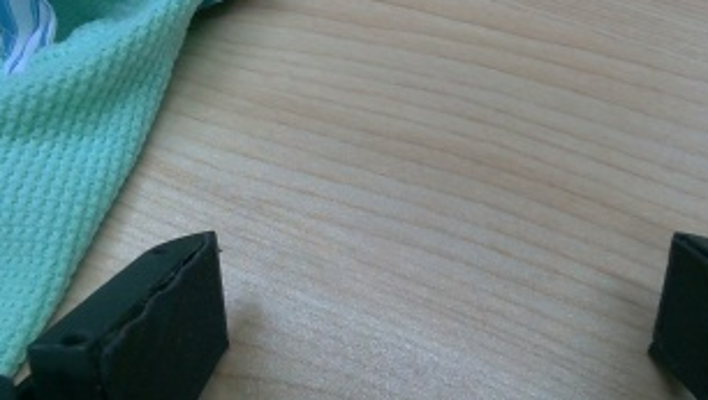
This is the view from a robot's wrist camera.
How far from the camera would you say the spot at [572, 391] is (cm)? 8.7 centimetres from the camera.
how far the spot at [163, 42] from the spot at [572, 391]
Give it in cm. My estimate is 12.0 centimetres.
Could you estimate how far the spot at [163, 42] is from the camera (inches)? About 5.0 inches from the camera.
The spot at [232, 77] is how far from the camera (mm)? The spot at [232, 77] sits about 135 millimetres away.
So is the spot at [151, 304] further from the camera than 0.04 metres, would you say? yes
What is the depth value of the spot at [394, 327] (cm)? That's 9.7 centimetres.
